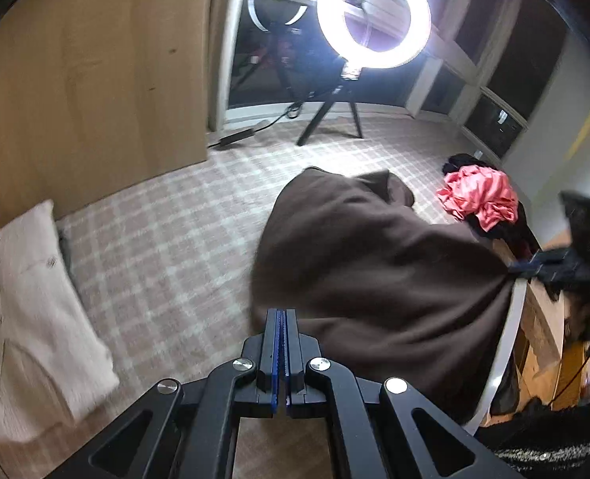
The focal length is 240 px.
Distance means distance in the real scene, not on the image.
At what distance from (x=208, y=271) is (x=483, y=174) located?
0.644m

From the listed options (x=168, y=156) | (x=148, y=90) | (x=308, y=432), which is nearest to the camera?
(x=308, y=432)

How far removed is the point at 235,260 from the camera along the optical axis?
311 millimetres

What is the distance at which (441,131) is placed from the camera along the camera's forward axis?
94.7 cm

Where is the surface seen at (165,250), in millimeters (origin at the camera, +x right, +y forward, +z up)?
(-173, 295, -13)

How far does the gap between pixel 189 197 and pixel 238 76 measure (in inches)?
12.67

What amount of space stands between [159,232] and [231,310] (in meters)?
0.154

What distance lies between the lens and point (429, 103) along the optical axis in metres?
1.000

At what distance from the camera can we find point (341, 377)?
0.220 ft

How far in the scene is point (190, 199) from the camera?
0.355 m

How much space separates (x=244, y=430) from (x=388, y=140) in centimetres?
75.3

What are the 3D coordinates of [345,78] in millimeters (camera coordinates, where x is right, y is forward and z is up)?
(111, 435, 345)

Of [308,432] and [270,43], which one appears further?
[270,43]

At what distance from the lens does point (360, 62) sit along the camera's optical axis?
392 mm

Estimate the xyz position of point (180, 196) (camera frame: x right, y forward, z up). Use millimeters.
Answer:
(-180, 353, 69)

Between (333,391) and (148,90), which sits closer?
(333,391)

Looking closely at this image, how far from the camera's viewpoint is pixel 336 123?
2.060 feet

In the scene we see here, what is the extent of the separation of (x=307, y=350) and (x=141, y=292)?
0.840 ft

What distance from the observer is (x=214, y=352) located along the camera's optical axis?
236mm

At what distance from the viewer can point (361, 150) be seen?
0.564 meters

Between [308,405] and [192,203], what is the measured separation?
0.348m

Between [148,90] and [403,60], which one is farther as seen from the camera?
[403,60]

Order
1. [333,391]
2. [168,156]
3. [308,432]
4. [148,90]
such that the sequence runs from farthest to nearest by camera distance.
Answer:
[168,156] > [148,90] > [308,432] > [333,391]
